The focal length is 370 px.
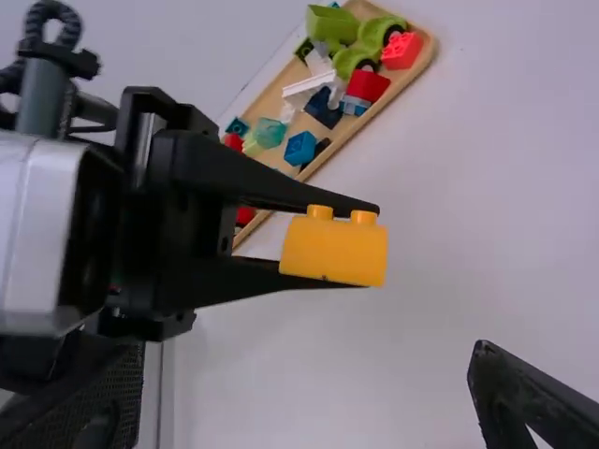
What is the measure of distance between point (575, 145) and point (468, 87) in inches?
4.63

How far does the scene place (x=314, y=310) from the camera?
13.28 inches

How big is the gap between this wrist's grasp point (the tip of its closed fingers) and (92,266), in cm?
6.3

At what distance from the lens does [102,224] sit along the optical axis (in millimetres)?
105

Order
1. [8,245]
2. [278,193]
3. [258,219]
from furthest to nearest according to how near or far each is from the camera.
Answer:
1. [258,219]
2. [278,193]
3. [8,245]

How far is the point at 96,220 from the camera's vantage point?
0.099 meters

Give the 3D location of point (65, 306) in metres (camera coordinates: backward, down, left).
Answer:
(-0.083, 0.018, 0.054)

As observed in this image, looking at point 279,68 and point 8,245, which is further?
point 279,68

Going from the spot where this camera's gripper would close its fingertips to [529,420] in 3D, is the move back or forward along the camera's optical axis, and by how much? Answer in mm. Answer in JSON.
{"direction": "back", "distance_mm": 25}

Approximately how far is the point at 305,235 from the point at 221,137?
0.630m

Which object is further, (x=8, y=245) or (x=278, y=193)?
(x=278, y=193)

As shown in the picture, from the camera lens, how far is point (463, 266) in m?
0.258

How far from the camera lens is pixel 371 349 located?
27.9cm

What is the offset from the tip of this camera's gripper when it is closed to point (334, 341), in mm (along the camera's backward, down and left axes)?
(-211, 59, -28)

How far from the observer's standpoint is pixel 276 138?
52.0cm

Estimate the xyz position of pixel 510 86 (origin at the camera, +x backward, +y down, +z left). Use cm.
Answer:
(-29.9, -11.7, -17.2)

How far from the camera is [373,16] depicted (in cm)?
49.5

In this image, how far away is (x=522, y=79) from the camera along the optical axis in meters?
0.293

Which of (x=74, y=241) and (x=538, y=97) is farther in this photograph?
(x=538, y=97)

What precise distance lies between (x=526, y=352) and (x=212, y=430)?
0.292 m

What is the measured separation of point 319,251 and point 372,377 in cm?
18.2

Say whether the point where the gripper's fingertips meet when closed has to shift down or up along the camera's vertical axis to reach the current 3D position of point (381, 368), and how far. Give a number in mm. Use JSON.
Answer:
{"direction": "down", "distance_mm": 67}

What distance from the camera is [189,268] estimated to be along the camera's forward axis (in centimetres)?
13.2

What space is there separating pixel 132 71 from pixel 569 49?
68.9 centimetres

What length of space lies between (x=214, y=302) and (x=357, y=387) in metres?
0.183

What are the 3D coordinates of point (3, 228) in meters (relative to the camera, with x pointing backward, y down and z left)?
(-0.073, 0.000, 0.060)

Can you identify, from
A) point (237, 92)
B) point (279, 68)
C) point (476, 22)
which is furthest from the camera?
point (237, 92)
